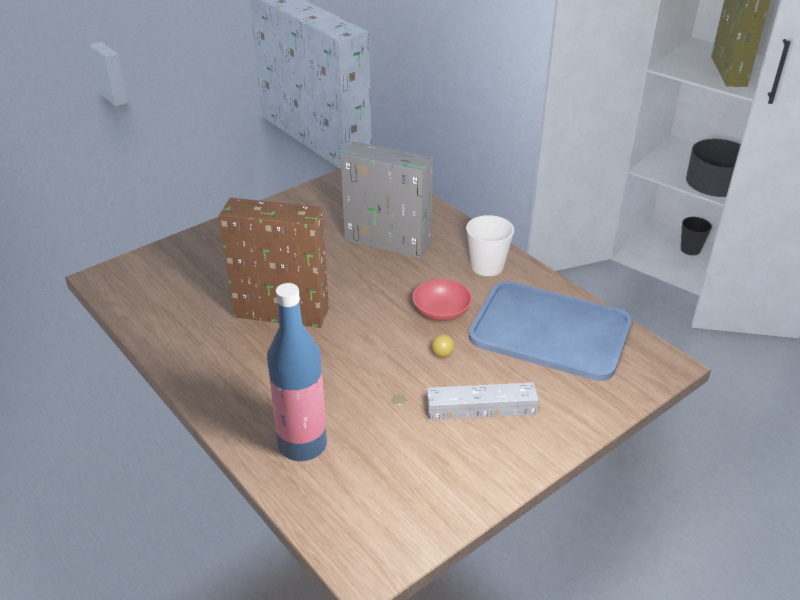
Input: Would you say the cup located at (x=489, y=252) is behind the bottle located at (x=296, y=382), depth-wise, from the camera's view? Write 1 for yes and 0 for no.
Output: 1
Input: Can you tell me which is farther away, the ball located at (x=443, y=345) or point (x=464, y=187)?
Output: point (x=464, y=187)
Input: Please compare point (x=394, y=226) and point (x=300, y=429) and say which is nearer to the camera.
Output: point (x=300, y=429)
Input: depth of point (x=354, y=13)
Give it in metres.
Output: 4.45
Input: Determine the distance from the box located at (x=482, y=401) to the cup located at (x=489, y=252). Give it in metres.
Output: 0.37
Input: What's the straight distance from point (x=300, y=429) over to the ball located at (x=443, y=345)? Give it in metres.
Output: 0.32
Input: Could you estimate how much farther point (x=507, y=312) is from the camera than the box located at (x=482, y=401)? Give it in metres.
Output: 0.22
